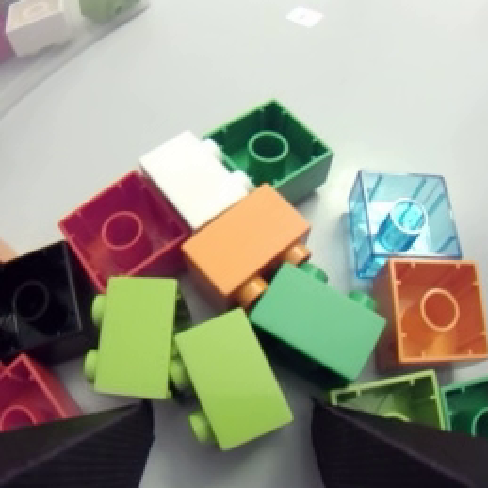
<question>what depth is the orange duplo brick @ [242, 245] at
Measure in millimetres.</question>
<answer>113 mm.</answer>
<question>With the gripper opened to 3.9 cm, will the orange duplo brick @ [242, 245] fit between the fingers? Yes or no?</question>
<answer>Yes.</answer>
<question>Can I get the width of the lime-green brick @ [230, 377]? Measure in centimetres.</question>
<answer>1.9 cm.</answer>
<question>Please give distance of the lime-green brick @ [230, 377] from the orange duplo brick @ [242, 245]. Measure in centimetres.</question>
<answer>3.5 cm.</answer>
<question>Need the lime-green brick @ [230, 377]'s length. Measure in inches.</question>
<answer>1.2 in.</answer>
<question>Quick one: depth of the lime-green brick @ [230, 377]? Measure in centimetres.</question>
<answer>10.3 cm.</answer>
